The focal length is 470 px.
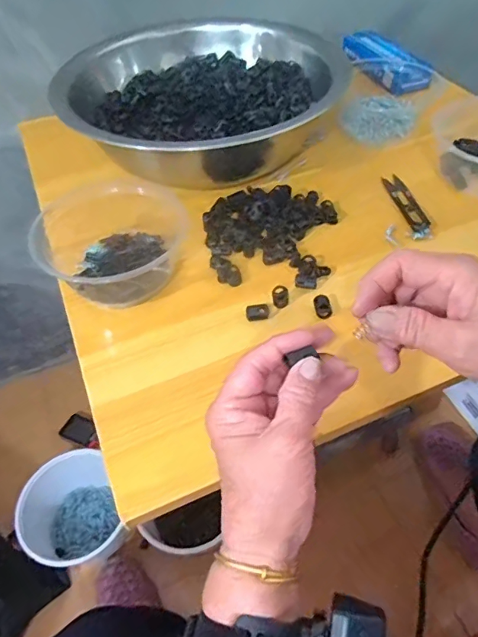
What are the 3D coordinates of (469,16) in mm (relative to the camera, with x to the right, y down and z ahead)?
(452, -592, 929)

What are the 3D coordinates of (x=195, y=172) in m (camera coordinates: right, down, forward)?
(-0.047, -0.158, 0.513)

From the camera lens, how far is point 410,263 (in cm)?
26.3

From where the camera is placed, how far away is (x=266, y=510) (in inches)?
9.64

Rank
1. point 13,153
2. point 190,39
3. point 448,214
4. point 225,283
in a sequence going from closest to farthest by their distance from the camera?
1. point 225,283
2. point 448,214
3. point 190,39
4. point 13,153

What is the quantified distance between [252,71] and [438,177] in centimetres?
28.9

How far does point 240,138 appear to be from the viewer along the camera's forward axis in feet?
1.399

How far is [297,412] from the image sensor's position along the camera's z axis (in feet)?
0.853

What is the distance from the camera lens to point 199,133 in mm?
594

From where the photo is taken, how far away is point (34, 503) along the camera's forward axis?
747 mm

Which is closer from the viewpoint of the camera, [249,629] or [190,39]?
[249,629]

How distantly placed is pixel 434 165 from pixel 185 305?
34.2 cm

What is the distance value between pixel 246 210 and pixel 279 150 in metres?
0.111

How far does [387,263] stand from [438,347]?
0.180ft

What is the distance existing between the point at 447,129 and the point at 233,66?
0.293 meters

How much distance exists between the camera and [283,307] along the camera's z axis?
1.375ft

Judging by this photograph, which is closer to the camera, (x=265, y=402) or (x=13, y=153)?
(x=265, y=402)

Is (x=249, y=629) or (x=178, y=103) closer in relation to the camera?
(x=249, y=629)

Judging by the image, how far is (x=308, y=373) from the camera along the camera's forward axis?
27.5 centimetres

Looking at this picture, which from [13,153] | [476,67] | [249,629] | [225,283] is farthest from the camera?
[476,67]

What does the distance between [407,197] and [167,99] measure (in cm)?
33.1

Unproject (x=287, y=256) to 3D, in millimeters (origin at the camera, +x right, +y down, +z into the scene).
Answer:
(47, -61, 460)

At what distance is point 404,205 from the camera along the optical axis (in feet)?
1.650
